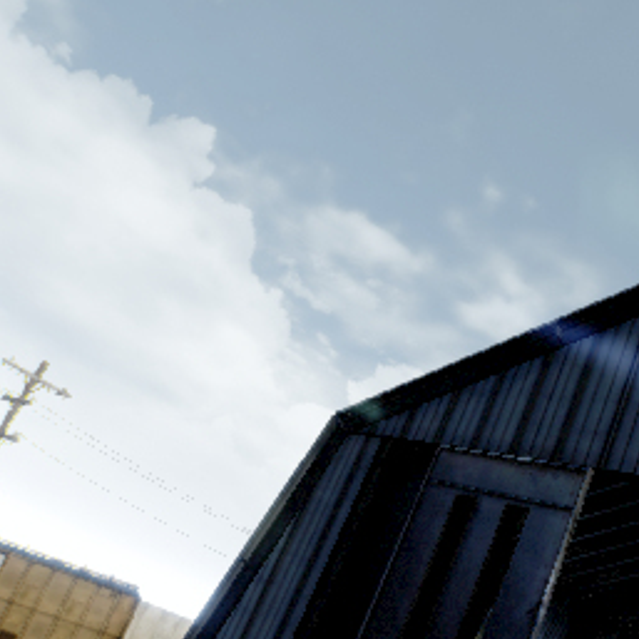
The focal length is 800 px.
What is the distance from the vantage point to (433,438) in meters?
21.2

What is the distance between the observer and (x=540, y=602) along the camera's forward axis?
52.7 ft

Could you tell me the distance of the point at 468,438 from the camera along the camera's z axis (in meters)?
20.3

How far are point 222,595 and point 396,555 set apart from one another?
247 inches

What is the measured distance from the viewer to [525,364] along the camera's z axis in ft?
67.1

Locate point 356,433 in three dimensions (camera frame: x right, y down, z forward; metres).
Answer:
(1.24, 3.48, 23.33)

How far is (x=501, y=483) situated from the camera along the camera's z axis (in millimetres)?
18575

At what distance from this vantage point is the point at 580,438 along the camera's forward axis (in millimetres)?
17923

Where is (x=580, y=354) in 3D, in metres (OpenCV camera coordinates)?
(6.68, 0.96, 19.37)

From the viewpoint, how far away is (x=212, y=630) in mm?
22827

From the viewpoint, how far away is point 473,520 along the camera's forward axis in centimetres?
1851

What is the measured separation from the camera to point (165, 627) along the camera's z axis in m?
45.0

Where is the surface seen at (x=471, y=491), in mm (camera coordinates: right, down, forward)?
(3828, 4316, 19075)
